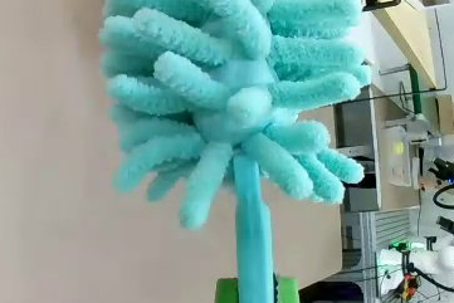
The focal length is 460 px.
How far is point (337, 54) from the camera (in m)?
0.12
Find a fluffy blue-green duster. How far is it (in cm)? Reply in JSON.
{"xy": [230, 11], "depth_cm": 11.0}
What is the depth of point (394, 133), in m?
2.27
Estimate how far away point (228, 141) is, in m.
0.12
